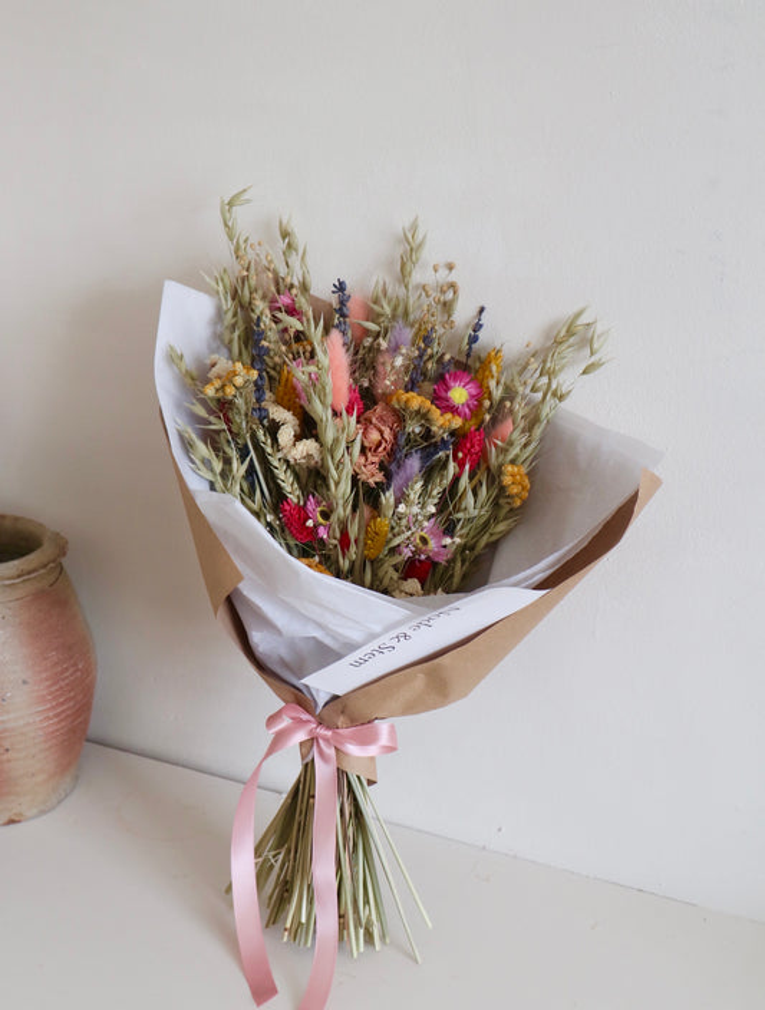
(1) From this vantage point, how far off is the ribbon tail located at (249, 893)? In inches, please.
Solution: 34.6 inches
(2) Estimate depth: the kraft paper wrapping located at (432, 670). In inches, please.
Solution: 31.8 inches
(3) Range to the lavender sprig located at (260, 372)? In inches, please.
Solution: 32.7 inches
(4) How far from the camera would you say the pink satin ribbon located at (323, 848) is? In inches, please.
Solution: 33.6 inches
